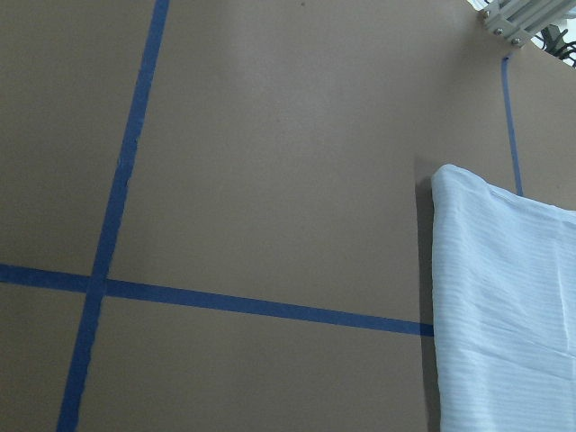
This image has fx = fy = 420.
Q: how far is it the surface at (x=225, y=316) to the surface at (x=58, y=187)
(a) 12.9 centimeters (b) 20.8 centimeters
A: (a) 12.9 centimeters
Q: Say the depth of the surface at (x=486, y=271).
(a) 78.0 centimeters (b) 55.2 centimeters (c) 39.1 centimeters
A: (c) 39.1 centimeters
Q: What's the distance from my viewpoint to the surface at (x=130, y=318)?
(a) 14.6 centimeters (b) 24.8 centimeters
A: (b) 24.8 centimeters
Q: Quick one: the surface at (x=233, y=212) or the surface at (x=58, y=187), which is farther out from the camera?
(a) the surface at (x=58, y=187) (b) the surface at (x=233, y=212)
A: (b) the surface at (x=233, y=212)
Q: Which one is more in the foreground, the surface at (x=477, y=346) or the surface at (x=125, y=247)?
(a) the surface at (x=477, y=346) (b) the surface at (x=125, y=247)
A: (b) the surface at (x=125, y=247)
